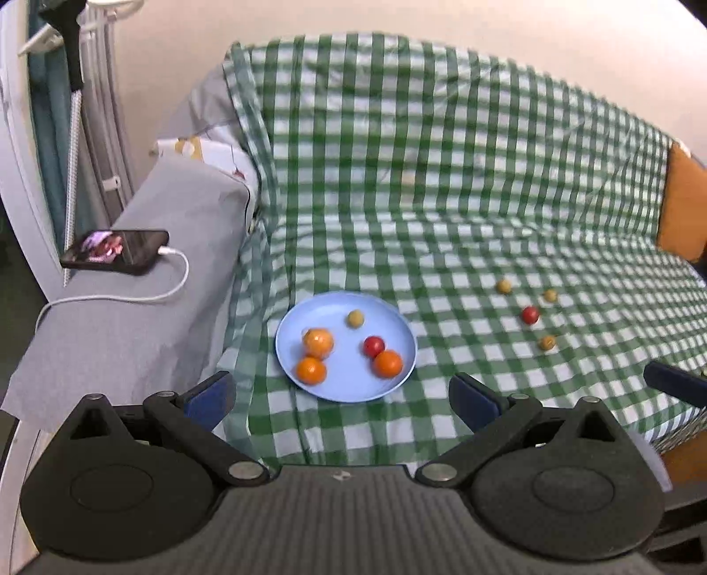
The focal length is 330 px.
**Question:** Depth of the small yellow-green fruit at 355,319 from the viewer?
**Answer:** 48.5 cm

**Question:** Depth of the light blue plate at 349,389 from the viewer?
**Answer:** 40.7 cm

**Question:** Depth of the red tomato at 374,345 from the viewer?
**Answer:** 44.1 cm

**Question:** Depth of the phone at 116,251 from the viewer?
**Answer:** 32.5 cm

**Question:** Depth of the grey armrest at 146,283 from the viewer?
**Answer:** 31.6 cm

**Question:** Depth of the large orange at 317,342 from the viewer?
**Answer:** 40.3 cm

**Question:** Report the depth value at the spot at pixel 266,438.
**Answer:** 35.1 cm

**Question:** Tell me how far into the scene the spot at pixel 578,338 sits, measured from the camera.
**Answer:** 48.8 cm

